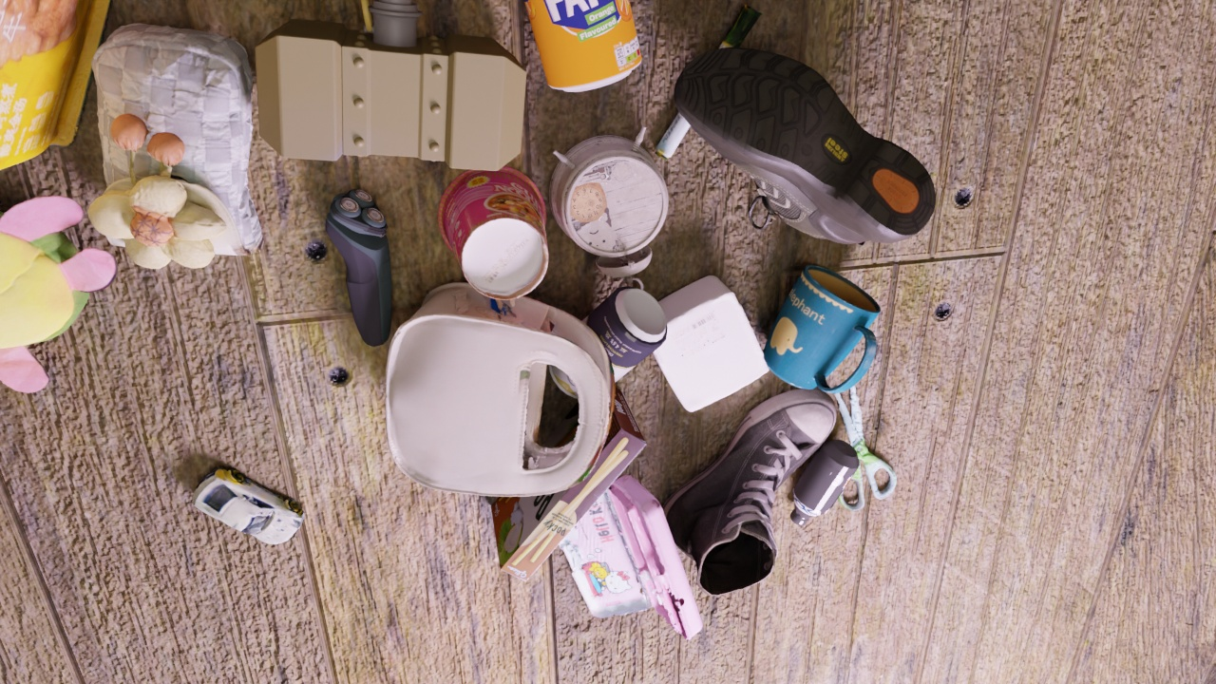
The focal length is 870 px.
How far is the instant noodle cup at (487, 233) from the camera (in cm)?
73.6
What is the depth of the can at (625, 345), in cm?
81.0
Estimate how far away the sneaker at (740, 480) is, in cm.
91.2
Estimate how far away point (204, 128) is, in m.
0.592
